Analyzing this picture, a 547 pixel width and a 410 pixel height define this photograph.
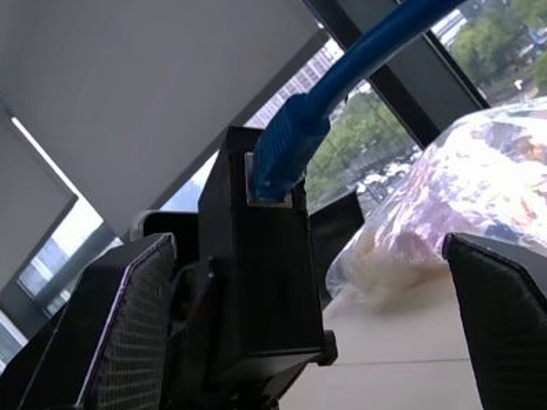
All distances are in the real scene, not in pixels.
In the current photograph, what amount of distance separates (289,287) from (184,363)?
0.131 feet

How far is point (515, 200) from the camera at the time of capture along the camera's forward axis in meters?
0.444

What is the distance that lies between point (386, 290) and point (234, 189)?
1.480 feet

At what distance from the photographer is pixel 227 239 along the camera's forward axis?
5.02 inches

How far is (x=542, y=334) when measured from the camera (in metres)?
0.070

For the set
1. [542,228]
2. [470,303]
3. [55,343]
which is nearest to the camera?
[55,343]

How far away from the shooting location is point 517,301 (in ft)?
0.247

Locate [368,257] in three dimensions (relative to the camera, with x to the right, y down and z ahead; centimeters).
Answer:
(10.1, 5.7, 58.5)

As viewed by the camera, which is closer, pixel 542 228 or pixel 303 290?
pixel 303 290

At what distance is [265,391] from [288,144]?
0.284ft

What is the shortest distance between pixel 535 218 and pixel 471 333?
1.205ft

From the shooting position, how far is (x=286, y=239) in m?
0.125

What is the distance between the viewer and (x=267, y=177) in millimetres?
121

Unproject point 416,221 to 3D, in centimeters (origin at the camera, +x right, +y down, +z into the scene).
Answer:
(13.8, 1.6, 52.6)

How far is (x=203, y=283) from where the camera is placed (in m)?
0.131

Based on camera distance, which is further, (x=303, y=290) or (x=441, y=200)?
(x=441, y=200)

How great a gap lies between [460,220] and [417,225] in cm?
5.5

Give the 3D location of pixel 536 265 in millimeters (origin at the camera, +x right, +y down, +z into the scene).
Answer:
(38, 9, 79)

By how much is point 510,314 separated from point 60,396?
6.1 cm

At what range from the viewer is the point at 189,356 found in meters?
0.139

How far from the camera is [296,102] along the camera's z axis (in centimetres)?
10.3

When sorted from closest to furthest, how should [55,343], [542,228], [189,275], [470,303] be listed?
[55,343] → [470,303] → [189,275] → [542,228]

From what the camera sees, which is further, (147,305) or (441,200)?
(441,200)
